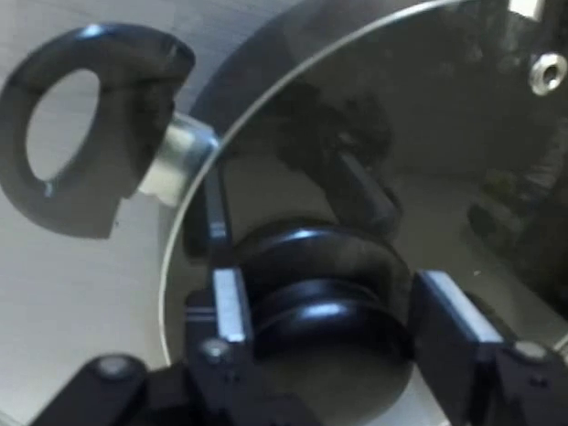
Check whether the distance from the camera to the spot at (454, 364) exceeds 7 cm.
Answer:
yep
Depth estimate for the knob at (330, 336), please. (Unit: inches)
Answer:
about 6.3 in
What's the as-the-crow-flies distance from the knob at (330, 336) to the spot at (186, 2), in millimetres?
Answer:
about 212 mm
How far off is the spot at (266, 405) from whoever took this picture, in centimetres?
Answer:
about 10.2 cm
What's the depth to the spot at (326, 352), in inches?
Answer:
about 6.3 in
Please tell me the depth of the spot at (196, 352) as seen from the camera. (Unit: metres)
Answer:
about 0.124 m
